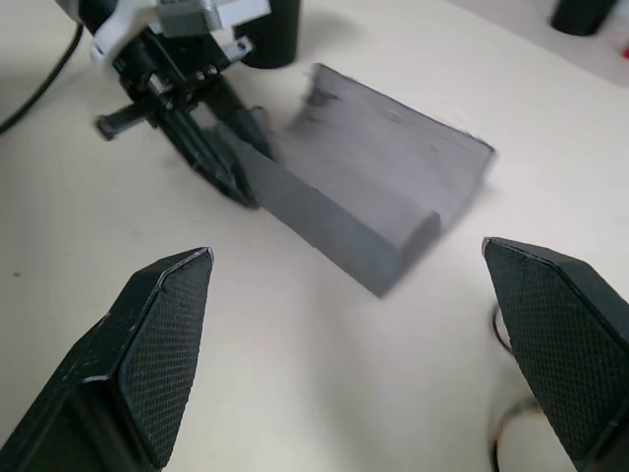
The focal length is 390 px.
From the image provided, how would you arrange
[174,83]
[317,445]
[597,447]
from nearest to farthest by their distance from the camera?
[597,447]
[317,445]
[174,83]

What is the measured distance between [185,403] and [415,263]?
17.0cm

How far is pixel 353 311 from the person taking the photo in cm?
20.3

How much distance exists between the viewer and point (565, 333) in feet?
0.228

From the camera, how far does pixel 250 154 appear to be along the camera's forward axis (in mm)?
238

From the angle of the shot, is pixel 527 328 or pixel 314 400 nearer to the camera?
pixel 527 328

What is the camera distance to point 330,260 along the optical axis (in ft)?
0.733

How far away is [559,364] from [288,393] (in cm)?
12.4

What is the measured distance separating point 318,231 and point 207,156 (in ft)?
0.264

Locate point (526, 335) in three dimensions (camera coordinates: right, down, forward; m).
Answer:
(0.046, 0.021, 0.082)

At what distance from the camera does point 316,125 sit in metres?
0.295

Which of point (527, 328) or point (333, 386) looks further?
point (333, 386)

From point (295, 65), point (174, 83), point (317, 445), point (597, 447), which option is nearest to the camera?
point (597, 447)

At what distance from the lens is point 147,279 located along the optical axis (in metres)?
0.073

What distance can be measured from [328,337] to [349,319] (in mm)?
15

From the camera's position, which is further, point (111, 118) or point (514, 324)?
point (111, 118)

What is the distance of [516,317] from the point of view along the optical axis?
8.6 cm

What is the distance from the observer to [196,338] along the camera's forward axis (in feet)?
0.287

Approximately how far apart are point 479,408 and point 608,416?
12.7cm

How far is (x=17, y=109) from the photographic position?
0.978ft

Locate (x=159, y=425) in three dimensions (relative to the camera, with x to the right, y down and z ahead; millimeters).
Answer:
(-26, 33, 67)

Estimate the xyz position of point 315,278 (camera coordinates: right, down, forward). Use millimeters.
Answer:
(3, 24, 214)

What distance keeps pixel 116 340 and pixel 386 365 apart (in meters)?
0.148
